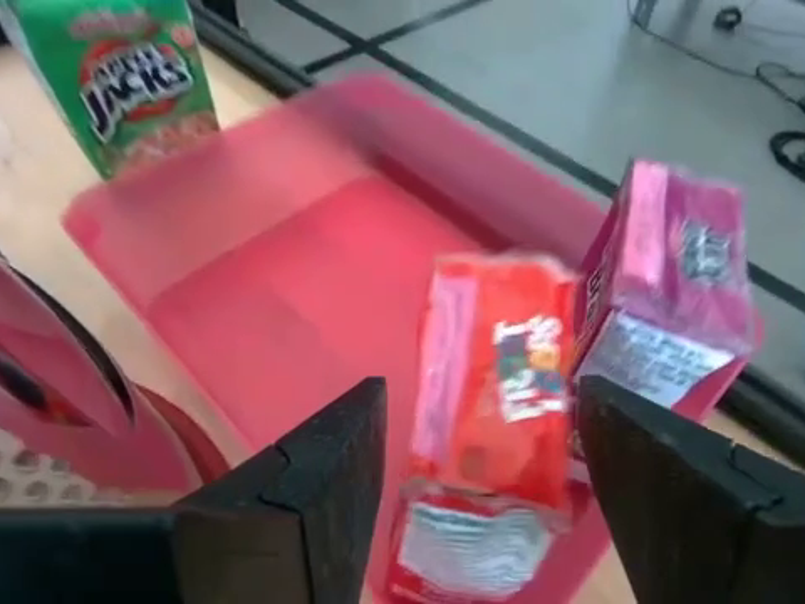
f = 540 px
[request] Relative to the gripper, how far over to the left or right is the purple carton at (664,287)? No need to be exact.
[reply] right: 5 cm
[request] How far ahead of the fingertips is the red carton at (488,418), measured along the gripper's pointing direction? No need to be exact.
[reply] approximately 1 cm
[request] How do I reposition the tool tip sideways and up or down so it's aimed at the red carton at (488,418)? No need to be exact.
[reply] right: 0 cm and down: 1 cm
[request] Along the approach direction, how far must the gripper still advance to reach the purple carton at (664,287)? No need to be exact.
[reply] approximately 5 cm
